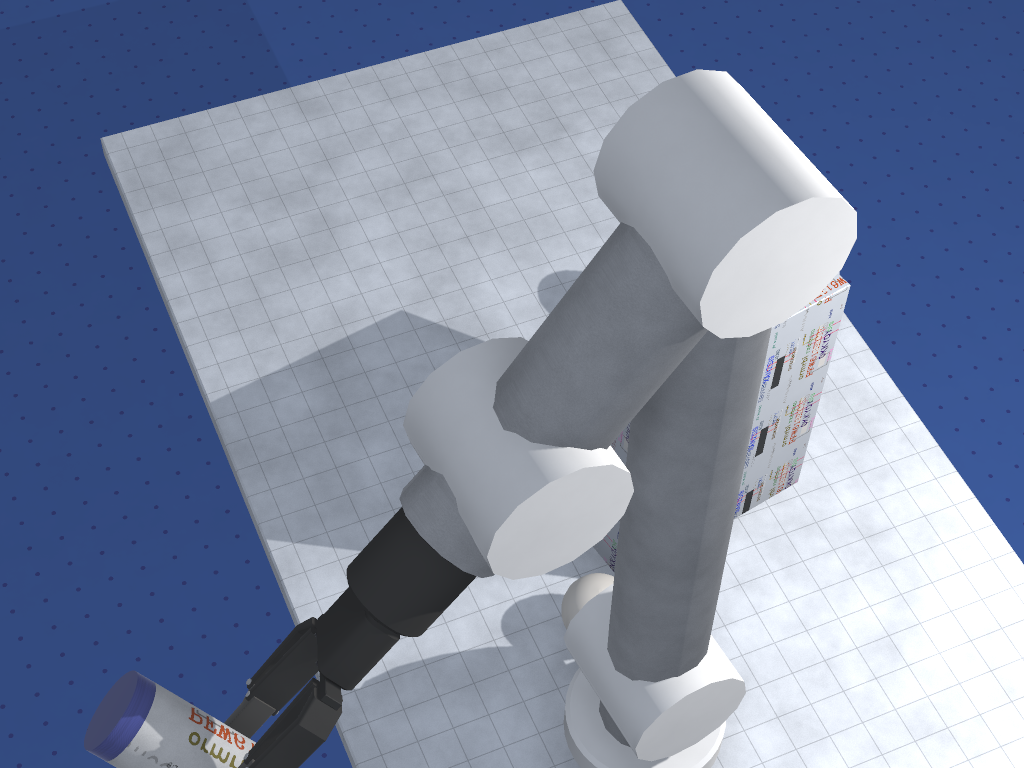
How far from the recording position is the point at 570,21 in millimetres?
2120

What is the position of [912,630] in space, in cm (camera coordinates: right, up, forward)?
(36.9, -22.7, 160.5)

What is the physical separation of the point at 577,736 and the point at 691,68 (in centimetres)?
189.7

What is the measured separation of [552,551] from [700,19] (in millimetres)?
2283

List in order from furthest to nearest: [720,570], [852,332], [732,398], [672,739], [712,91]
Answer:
[852,332], [672,739], [720,570], [732,398], [712,91]

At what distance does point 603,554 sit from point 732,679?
0.266 metres

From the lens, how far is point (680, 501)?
1185 millimetres

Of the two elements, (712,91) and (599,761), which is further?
(599,761)

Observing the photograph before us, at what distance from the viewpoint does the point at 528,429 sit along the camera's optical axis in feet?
3.514

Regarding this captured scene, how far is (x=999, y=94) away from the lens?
3.133m

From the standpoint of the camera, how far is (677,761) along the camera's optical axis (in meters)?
1.480

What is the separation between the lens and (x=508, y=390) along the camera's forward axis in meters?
1.080

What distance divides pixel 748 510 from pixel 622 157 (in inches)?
29.41

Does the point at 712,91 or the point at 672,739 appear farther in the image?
the point at 672,739

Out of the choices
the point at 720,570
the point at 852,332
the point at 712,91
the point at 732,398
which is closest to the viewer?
the point at 712,91

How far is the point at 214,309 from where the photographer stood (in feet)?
5.982

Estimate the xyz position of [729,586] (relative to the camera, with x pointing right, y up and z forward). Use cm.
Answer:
(20.3, -18.9, 163.0)

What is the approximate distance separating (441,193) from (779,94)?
134.3 cm

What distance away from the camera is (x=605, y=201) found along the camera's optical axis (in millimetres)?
1036

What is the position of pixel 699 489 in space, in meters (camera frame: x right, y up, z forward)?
(0.126, -0.071, 1.174)

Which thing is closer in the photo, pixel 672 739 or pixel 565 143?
pixel 672 739

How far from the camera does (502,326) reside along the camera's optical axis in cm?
181.9

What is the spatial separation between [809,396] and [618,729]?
1.150ft
